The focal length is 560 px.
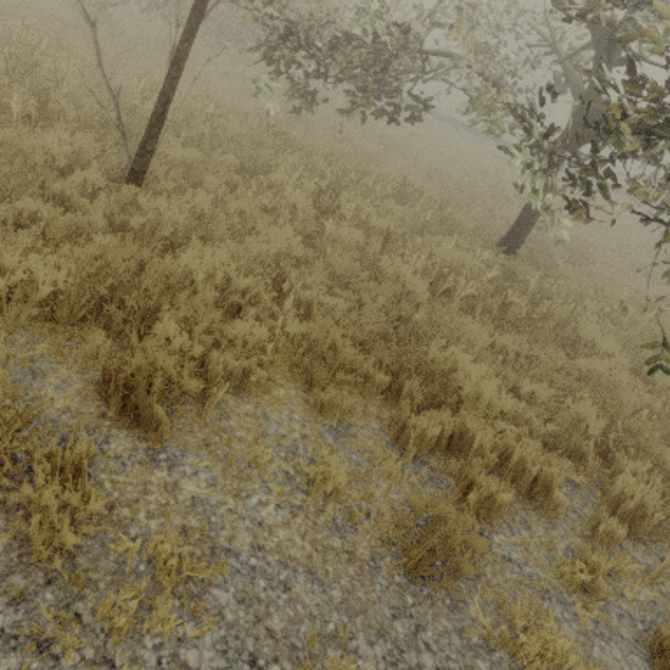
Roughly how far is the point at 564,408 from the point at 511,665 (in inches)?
135

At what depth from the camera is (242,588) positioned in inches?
132

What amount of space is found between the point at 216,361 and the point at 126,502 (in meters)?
1.47

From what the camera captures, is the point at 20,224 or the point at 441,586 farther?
the point at 20,224

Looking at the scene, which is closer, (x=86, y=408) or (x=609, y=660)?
(x=86, y=408)

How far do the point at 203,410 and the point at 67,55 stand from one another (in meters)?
8.30

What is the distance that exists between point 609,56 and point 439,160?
10578 mm

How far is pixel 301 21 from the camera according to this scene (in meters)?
9.06

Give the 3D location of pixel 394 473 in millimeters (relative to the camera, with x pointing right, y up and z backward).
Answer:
(436, -1036, -4673)

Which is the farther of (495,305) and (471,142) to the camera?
(471,142)

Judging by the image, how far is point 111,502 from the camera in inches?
131

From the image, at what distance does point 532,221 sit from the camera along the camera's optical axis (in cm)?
1084

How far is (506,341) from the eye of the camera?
764 centimetres

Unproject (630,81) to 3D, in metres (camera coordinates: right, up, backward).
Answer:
(2.88, 2.52, -5.52)

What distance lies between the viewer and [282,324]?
604 centimetres

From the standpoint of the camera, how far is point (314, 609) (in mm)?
3474

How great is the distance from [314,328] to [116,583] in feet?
9.45

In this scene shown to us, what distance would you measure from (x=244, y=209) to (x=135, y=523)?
15.6 feet

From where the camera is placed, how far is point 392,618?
3697 millimetres

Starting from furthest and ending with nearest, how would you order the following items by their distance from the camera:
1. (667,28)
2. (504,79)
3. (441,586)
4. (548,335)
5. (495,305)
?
(504,79) → (548,335) → (495,305) → (667,28) → (441,586)

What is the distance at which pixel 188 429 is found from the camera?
408 cm

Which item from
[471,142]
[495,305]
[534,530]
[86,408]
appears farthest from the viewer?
[471,142]

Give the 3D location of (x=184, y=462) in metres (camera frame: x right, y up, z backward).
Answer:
(-1.02, -0.83, -3.83)
